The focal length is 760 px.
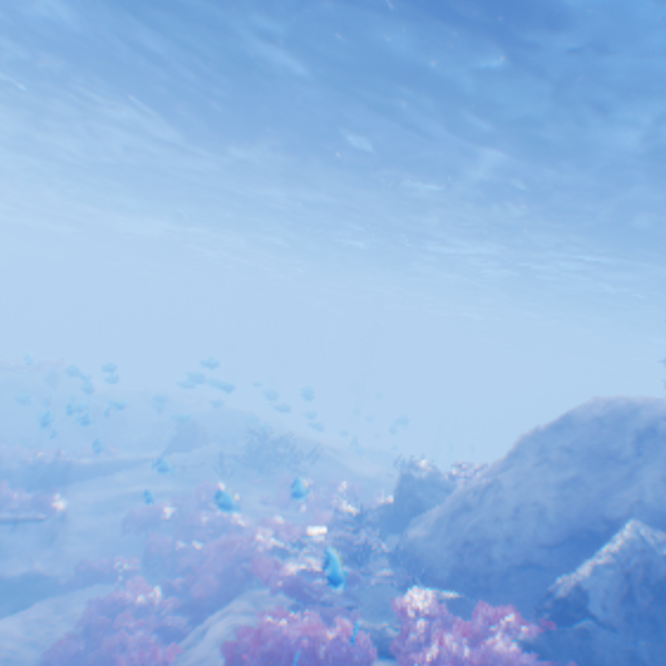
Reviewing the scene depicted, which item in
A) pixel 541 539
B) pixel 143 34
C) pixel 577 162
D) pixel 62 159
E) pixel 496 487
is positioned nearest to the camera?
pixel 541 539

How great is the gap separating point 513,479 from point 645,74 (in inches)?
336

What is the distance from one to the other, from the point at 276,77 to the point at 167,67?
3.29m

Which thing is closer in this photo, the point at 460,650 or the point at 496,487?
the point at 460,650

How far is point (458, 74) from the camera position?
1689 cm

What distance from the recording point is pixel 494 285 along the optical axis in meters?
45.8

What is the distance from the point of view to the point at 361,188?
2931 centimetres

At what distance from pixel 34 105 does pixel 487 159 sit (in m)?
16.5

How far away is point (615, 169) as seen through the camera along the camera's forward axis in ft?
67.3

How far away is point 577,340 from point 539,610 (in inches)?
2317

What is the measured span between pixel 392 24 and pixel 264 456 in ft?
52.2

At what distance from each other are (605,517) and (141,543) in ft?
42.6

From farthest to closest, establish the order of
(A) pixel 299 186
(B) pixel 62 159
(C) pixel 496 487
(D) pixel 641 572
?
(B) pixel 62 159 > (A) pixel 299 186 > (C) pixel 496 487 > (D) pixel 641 572

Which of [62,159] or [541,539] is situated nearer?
[541,539]

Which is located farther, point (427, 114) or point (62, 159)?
point (62, 159)

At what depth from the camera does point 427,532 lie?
15.0 metres

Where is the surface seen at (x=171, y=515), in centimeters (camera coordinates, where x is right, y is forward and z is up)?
(-433, 2172, -507)

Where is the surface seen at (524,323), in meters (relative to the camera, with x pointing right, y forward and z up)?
(16.38, 62.26, 0.79)

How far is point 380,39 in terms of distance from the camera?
16.1m

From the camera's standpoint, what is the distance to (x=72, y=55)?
863 inches

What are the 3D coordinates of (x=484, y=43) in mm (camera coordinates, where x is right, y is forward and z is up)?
(3150, 15122, 5879)

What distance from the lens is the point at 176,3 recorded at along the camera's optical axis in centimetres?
1686

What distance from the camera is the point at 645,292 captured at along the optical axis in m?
37.3
